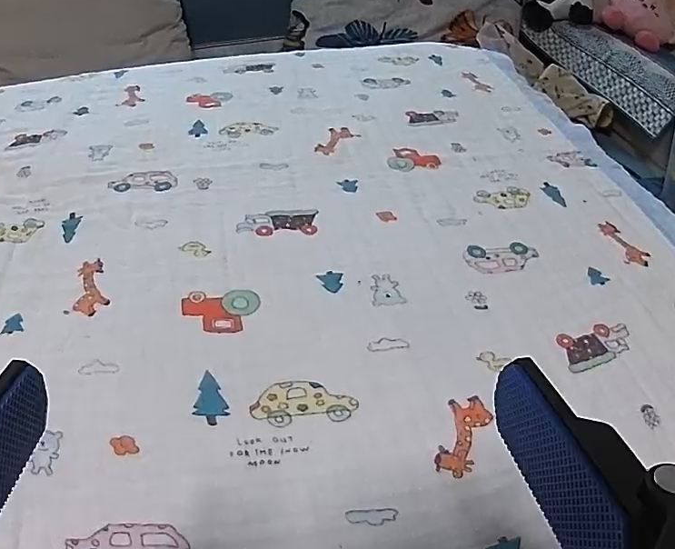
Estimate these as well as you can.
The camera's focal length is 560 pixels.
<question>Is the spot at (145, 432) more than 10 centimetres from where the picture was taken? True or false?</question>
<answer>true</answer>
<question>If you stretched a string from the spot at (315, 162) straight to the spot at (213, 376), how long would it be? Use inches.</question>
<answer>8.7 inches</answer>
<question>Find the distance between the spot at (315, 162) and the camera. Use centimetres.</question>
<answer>44.1 centimetres</answer>
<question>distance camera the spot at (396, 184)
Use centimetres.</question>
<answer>42.1 centimetres</answer>
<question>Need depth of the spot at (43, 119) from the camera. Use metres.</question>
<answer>0.482 metres</answer>
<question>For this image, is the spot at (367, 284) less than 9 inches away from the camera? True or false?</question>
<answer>false</answer>
